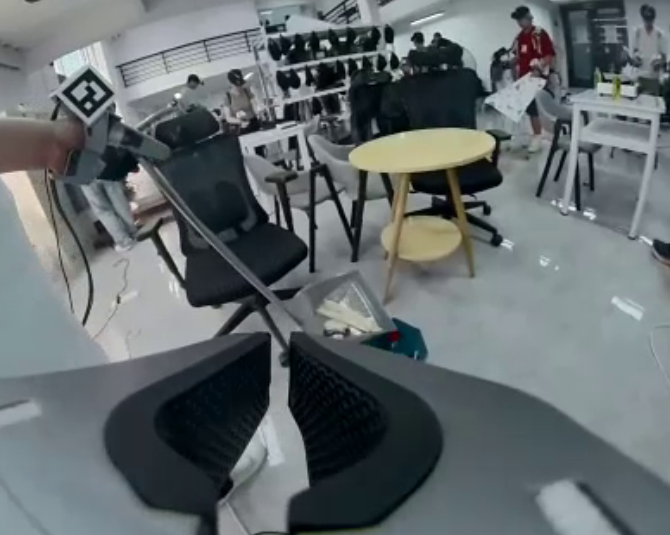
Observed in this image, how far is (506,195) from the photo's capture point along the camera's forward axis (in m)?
1.915

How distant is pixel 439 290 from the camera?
4.363 feet

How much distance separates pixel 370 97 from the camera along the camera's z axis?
84.69 inches

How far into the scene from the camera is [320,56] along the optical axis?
265.2cm

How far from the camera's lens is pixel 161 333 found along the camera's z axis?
51.36 inches

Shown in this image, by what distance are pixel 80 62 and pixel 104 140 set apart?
692.6 centimetres

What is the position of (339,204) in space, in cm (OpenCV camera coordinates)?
(3.1, -36.5, 150.1)

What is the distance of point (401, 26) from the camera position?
15.559 feet

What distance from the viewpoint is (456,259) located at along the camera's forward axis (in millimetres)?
1479

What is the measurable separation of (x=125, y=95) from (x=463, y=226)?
809.6 cm

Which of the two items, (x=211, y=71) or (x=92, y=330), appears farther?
(x=211, y=71)

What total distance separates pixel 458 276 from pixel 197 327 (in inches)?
56.28

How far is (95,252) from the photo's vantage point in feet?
7.477

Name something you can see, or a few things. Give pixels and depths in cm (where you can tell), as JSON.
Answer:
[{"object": "trash can", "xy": [404, 340], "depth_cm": 90.3}, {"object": "dustpan", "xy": [349, 301]}, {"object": "round yellow table", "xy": [423, 152], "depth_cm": 90.3}]

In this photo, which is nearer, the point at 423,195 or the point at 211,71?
the point at 423,195

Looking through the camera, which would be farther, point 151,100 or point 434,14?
point 151,100

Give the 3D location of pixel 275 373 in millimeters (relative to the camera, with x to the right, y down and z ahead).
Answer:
(-240, 461, 1096)

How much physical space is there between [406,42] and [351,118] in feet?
16.881
